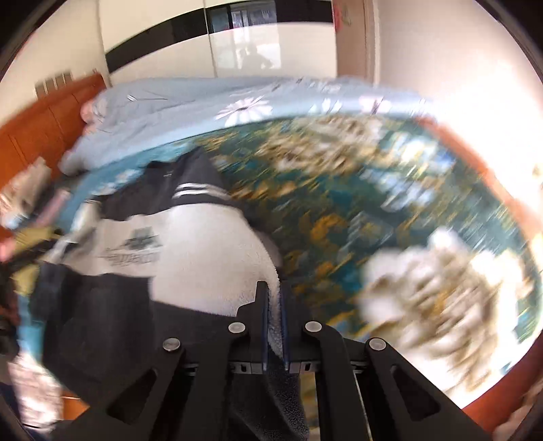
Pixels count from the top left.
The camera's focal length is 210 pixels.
Prompt: So how much further back is the spot at column 142, row 208 than the spot at column 406, row 238, then? A rough figure will do.
Response: Approximately 0.09 metres.

Prompt: Does the camera see the spot at column 324, row 148 from a shorter distance than the spot at column 131, row 113?
Response: Yes

Prompt: what is distance between the spot at column 324, row 148 and the spot at column 355, row 65
A rough figure will do.
Response: Just about 3.27 metres.

Prompt: Please report the distance between the lens and the spot at column 355, row 65. A rough figure will do.
Response: I'd estimate 2.25 metres.

Prompt: Give me the difference in range between the spot at column 328, row 175 and the spot at column 339, row 248, the first being farther. A rough figure will do.
Response: Close to 0.11 metres.

Prompt: Compute the norm of the vector from the spot at column 131, row 113 to the spot at column 328, row 175. A rough figure will do.
Response: The distance is about 1.12 metres.

Prompt: How far do you reckon the spot at column 142, row 208 is from the spot at column 406, row 238? A rough figure will do.
Response: Best guess: 0.41 metres.

